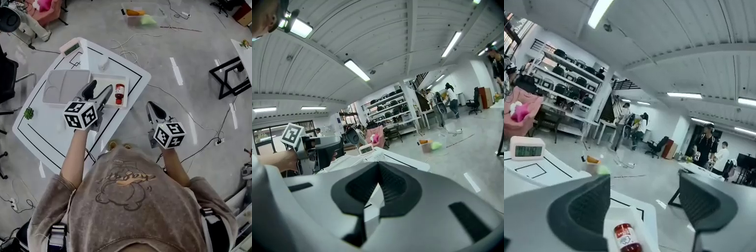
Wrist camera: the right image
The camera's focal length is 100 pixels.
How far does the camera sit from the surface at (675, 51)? 71.9 in
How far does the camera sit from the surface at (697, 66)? 76.9 in
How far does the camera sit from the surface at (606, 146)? 130.4 in
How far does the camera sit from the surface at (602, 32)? 83.7 in
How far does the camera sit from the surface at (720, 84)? 78.0 in
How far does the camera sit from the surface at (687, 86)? 117.6 in
